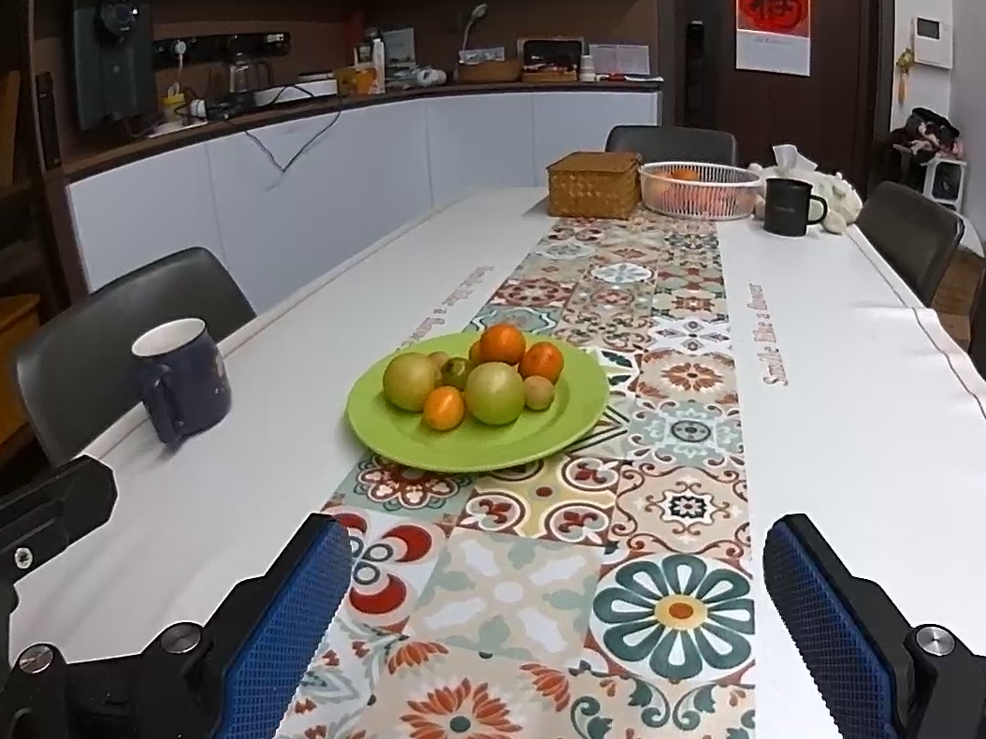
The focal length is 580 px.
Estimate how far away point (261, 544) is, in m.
0.341
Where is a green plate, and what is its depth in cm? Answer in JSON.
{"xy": [396, 435], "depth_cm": 43.7}
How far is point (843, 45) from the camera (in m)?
2.029
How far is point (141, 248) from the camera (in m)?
0.941
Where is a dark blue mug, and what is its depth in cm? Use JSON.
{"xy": [182, 375], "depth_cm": 42.6}
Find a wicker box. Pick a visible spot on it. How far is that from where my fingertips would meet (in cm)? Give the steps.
Where the fingertips would meet: pixel (562, 514), depth ≈ 12.9 cm
Wicker box: pixel (587, 181), depth ≈ 104.6 cm
Ahead = object depth - fingertip depth = 104.6 - 12.9 = 91.7 cm
Right of the fingertips ≈ 5.5 cm
Down from the fingertips ≈ -36.0 cm
Straight-line distance = √(ahead² + right² + down²) = √(91.7² + 5.5² + (-36.0)²) = 98.7 cm
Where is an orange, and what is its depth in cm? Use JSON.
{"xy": [541, 358], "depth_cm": 49.0}
